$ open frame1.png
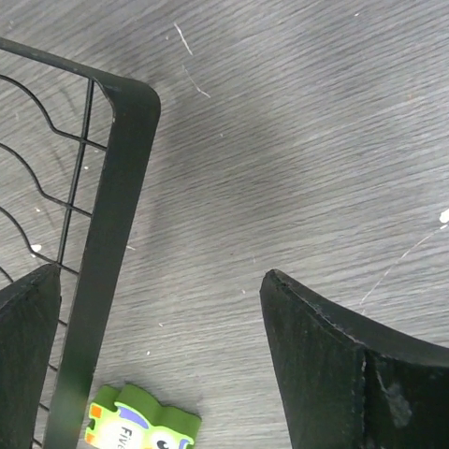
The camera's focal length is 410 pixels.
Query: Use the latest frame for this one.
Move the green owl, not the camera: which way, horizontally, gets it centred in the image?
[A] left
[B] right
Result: B
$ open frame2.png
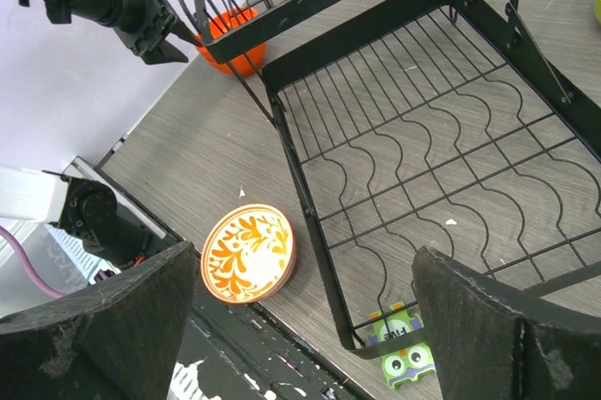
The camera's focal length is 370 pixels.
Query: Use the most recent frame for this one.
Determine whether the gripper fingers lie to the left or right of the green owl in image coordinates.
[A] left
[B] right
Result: A
